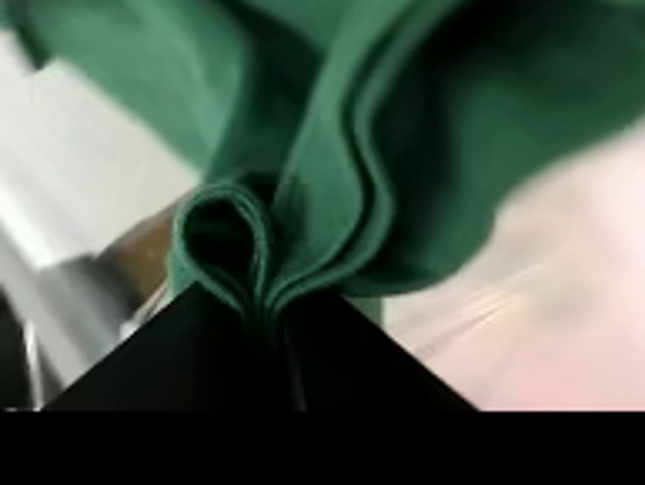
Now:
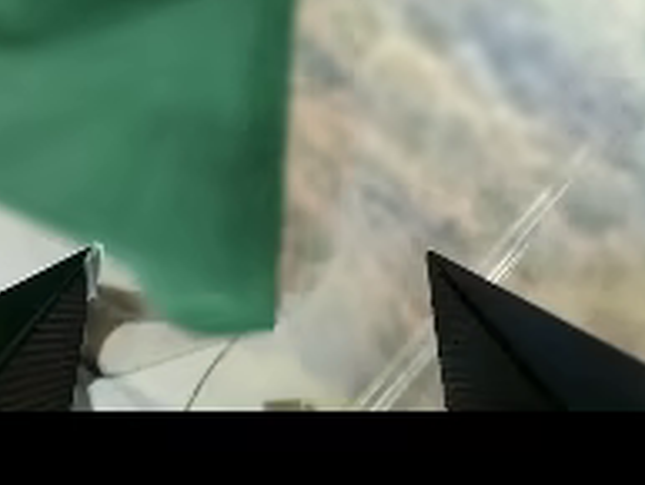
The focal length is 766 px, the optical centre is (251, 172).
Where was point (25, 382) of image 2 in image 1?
on the gripper
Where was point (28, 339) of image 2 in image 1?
on the gripper
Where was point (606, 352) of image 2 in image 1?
on the gripper
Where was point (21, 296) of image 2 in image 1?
on the gripper
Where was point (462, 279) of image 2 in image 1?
on the gripper
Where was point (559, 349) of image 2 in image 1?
on the gripper
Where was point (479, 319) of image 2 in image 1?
on the gripper
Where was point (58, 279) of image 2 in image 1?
on the gripper
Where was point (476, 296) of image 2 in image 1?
on the gripper
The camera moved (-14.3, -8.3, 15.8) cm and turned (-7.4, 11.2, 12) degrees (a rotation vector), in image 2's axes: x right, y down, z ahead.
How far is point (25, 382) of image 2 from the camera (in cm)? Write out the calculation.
Match in image 1: it moves with the camera, so can't triangulate
Estimated depth ≈ 13.0 cm
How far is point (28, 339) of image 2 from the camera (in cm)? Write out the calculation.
Match in image 1: it moves with the camera, so can't triangulate
Estimated depth ≈ 12.9 cm
